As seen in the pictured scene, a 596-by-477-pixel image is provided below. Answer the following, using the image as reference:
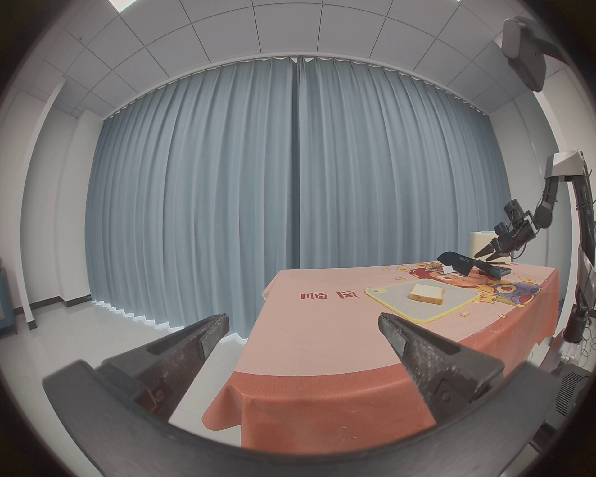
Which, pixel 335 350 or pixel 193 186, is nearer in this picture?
pixel 335 350

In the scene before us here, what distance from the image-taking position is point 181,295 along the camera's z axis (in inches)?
47.33

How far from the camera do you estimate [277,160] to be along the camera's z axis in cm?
117.1

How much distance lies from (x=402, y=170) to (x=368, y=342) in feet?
4.86

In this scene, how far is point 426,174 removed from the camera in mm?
1188

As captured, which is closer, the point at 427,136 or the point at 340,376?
the point at 340,376

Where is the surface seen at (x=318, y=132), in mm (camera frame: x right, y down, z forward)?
(169, -868, 1180)

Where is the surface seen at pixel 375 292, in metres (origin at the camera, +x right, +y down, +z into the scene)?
(0.195, 0.137, 0.372)

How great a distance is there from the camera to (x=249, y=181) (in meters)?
1.19

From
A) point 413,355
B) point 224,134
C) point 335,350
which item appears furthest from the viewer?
point 224,134

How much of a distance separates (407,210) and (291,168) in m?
1.02

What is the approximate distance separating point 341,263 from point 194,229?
1.22 metres

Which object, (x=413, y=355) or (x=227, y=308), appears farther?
(x=227, y=308)

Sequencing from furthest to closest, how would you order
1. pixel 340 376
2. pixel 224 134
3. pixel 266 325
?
pixel 224 134 → pixel 266 325 → pixel 340 376

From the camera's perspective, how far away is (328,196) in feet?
3.86

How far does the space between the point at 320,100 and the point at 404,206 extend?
1.19 m

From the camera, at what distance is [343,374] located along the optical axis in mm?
139

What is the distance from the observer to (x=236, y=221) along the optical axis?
1187mm

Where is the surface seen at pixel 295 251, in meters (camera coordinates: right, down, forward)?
(-0.020, 0.097, 1.183)

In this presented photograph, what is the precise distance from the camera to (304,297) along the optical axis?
37.6cm

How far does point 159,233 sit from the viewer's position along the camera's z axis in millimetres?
1183

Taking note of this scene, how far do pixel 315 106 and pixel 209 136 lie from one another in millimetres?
981

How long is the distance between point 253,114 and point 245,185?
26.75 inches
